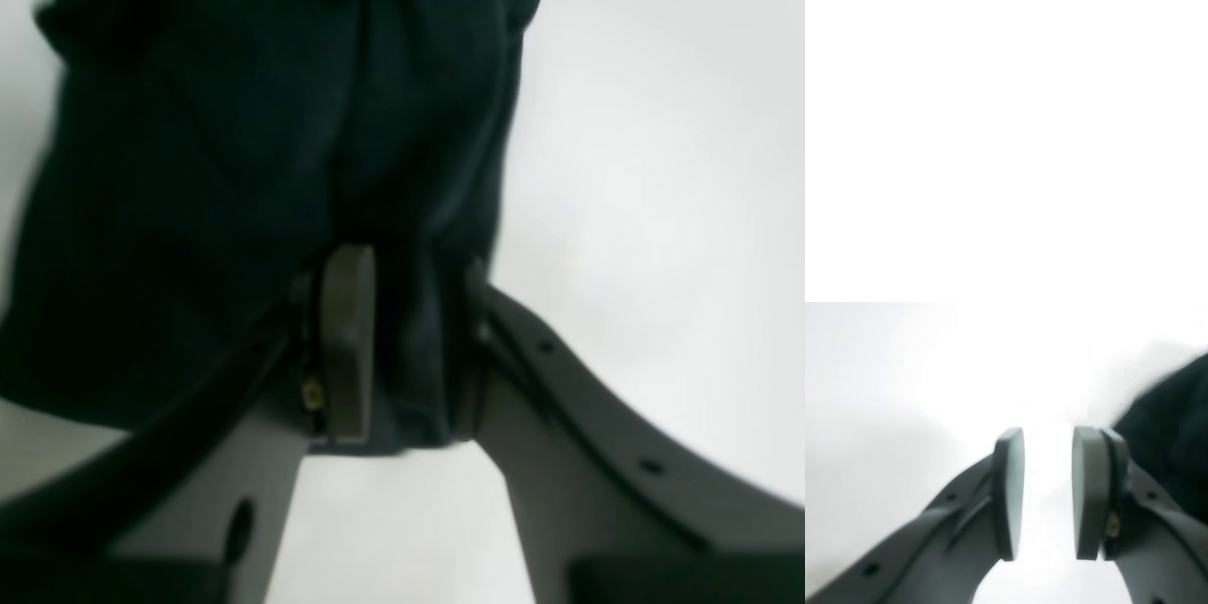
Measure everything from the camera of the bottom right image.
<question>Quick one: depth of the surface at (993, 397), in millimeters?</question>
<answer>About 223 mm.</answer>
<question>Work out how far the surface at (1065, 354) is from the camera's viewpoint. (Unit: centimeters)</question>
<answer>About 22.5 cm.</answer>
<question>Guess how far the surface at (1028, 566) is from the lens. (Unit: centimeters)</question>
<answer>About 19.4 cm.</answer>
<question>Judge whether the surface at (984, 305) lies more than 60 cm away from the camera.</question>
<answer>No.</answer>
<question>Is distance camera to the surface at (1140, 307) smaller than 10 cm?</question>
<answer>No.</answer>
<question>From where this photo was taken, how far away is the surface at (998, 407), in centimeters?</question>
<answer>About 22.0 cm.</answer>
